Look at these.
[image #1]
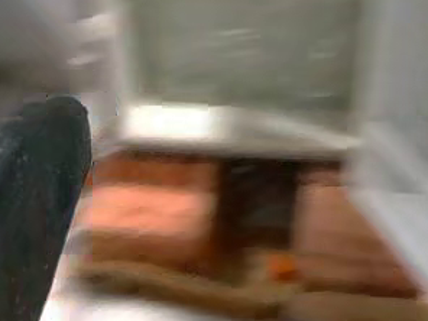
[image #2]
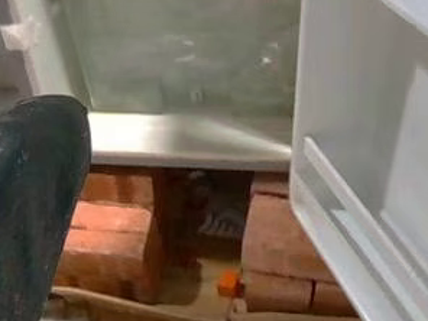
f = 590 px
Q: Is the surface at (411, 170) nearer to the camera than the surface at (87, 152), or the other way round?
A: the surface at (87, 152)
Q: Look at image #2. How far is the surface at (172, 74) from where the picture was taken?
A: 90.9 cm
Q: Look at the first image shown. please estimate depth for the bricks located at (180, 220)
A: 99.6 cm
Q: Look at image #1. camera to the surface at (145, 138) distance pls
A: 97.5 cm
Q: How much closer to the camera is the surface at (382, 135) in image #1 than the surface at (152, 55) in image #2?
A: 15.8 cm
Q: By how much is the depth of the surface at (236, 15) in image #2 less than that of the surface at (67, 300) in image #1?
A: 24.0 cm
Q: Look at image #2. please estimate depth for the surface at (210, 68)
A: 89.4 cm
